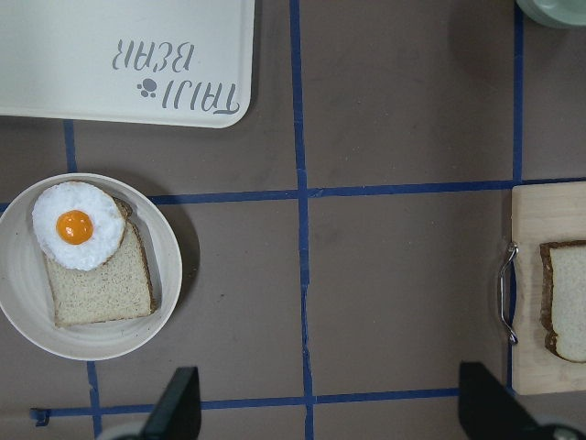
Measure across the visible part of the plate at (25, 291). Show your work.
True size ≈ 19.8 cm
Edges: (91, 174), (91, 359)
Size in pixels = 359 − 174 = 185 px
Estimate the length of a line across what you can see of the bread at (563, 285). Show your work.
True size ≈ 12.8 cm
Edges: (563, 242), (563, 357)
Size in pixels = 357 − 242 = 115 px
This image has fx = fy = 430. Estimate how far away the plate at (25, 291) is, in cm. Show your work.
Depth = focal length × true size / size in pixels = 430 × 19.8 / 185 = 46.0 cm
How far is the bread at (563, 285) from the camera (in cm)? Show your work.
Depth = focal length × true size / size in pixels = 430 × 12.8 / 115 = 47.9 cm
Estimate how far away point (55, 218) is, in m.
0.432
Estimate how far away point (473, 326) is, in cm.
48.6
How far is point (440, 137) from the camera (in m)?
0.459
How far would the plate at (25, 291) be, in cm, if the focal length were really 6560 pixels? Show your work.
Depth = focal length × true size / size in pixels = 6560 × 19.8 / 185 = 702.1 cm
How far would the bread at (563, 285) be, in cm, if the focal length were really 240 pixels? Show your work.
Depth = focal length × true size / size in pixels = 240 × 12.8 / 115 = 26.7 cm
